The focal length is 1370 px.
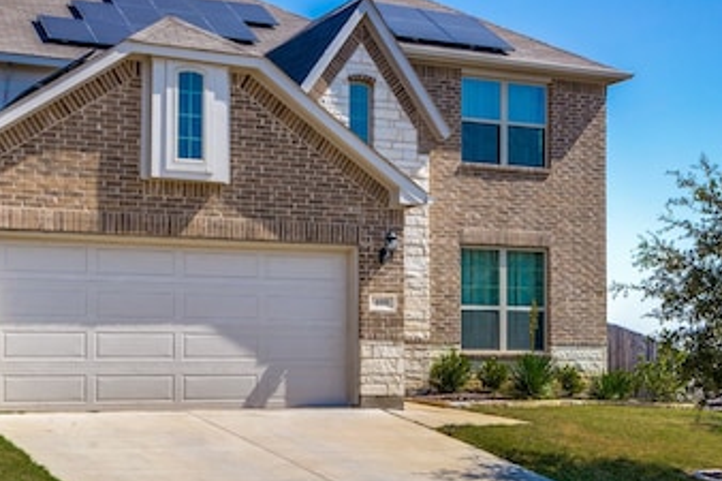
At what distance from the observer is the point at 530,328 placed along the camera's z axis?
2591 cm

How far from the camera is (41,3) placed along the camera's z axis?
89.6ft

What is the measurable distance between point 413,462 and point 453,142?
979 cm

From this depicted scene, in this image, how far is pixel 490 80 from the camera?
26.1 meters

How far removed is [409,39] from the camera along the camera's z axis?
25031mm

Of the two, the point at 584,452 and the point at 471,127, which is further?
the point at 471,127

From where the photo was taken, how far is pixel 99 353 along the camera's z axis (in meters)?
18.6

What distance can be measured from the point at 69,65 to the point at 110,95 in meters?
4.03

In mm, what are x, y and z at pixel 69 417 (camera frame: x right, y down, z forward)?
(-3786, 2301, 17819)

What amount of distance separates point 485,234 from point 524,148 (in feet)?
6.70

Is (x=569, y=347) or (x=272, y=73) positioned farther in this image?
(x=569, y=347)

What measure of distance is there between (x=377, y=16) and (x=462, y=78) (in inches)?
98.7

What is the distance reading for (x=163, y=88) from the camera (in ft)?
62.1

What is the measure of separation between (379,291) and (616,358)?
9.23 m

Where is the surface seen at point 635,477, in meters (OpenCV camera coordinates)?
(3.43, 2.96, 17.17)

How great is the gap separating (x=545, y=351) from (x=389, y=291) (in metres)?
6.46

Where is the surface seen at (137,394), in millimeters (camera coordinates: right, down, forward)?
(-3080, 2120, 18925)

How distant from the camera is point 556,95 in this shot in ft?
87.6

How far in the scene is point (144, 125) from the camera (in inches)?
743

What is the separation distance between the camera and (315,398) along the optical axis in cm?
2020

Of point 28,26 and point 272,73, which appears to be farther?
point 28,26
